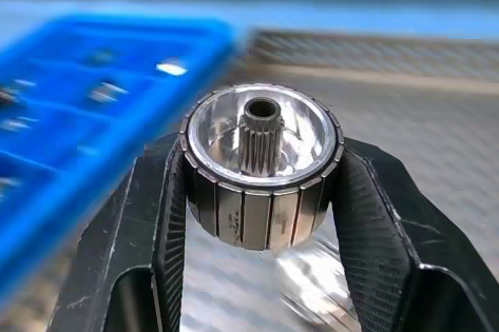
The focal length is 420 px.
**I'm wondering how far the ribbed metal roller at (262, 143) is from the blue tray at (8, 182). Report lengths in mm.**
Straight line: 246 mm.

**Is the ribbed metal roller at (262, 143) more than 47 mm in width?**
no

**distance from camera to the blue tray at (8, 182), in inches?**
I'd estimate 11.0 in.

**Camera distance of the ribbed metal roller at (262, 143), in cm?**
It's roughly 8.4 cm from the lens.

